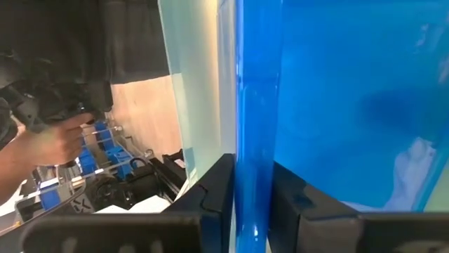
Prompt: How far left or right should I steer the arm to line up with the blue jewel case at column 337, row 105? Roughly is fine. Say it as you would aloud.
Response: six centimetres right

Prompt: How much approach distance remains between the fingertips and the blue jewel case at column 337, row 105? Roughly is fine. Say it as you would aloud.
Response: five centimetres

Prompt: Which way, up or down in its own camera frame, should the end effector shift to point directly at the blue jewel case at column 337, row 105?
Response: up

